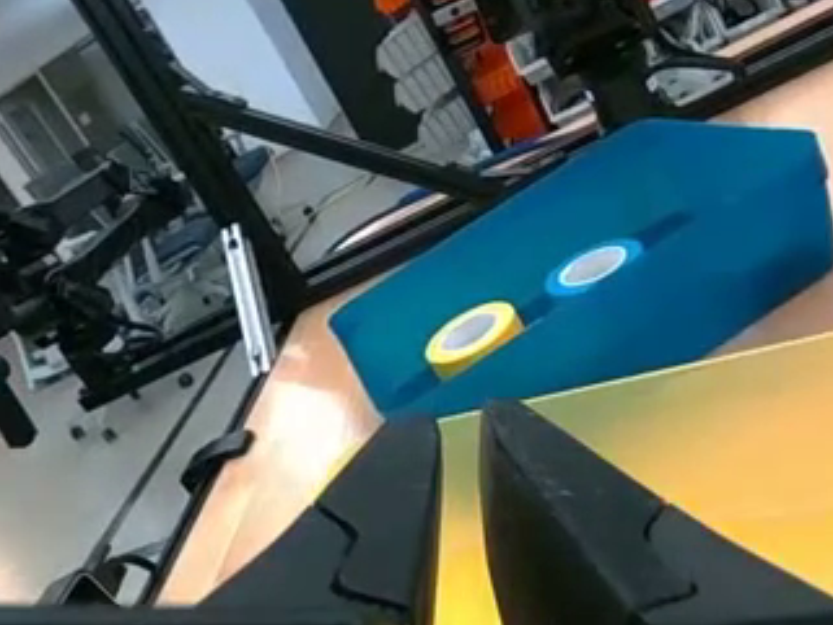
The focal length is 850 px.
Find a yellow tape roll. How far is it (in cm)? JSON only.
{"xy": [481, 322], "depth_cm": 52.2}
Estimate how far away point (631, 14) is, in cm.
55.0
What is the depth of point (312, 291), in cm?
80.4
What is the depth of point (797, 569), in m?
0.273
